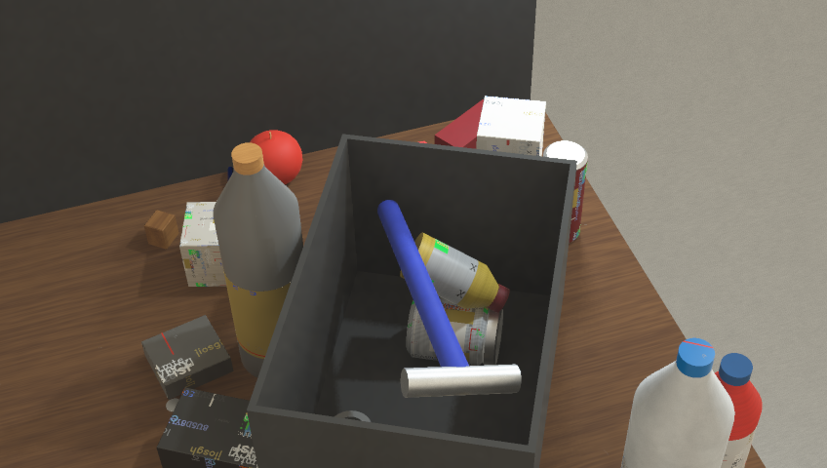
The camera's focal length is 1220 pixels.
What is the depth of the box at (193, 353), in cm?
137.0
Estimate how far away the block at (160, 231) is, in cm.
153.4
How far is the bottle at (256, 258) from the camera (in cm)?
126.5
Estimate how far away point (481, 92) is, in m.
1.759
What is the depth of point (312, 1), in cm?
156.0
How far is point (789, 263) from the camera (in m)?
2.545
